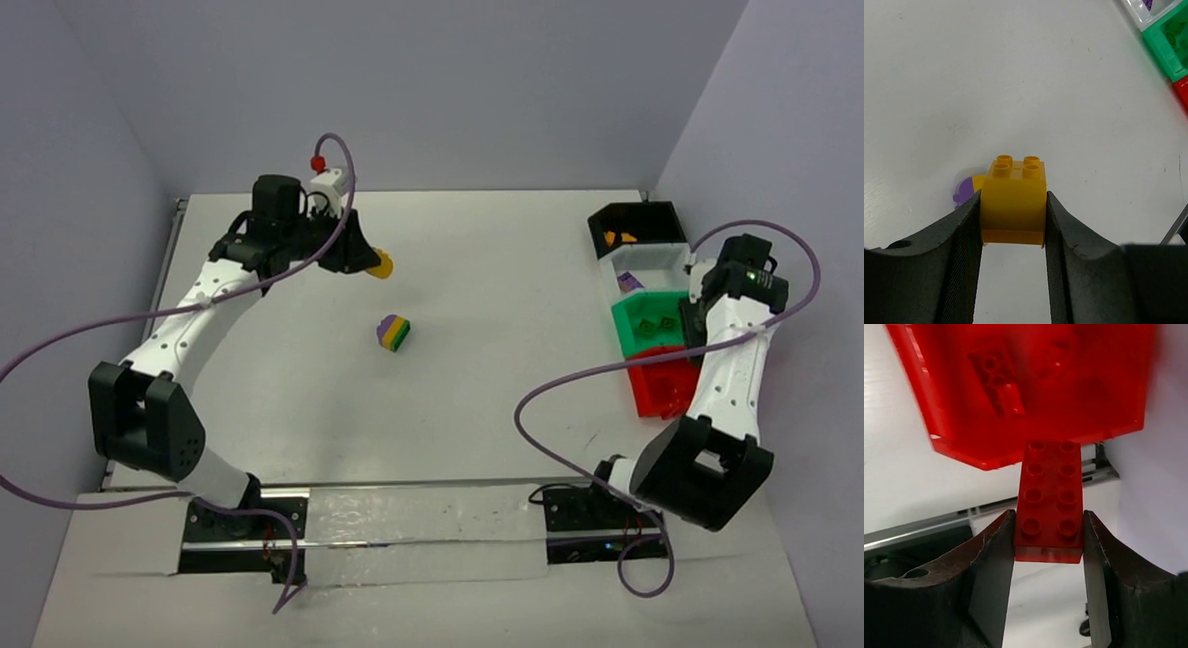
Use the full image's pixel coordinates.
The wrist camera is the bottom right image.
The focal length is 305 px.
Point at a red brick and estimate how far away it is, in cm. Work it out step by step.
Position in the image: (1049, 492)
Edges: (1017, 502), (1082, 502)
Apparent size = 1082 - 1017 = 65 px
Physical size ≈ 3.0 cm
Depth = focal length × physical size / apparent size = 305 × 3.0 / 65 = 14.1 cm
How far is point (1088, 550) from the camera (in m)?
0.109
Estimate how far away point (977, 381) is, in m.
0.255
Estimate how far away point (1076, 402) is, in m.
0.276
